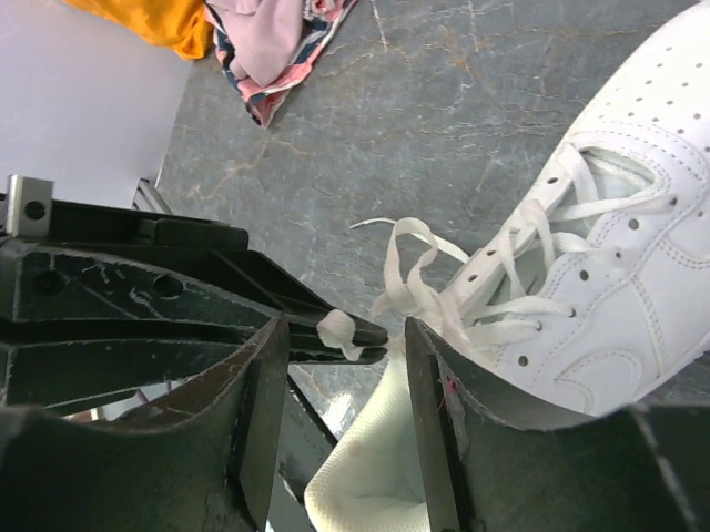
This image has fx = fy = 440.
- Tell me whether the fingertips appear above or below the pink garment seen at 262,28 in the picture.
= below
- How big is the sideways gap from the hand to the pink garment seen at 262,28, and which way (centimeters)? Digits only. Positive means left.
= 8.3
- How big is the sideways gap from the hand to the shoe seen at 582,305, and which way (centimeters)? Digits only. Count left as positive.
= -8.6
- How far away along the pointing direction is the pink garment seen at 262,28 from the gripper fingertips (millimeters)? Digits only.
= 367
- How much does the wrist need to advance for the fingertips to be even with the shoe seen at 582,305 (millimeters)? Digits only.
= 11
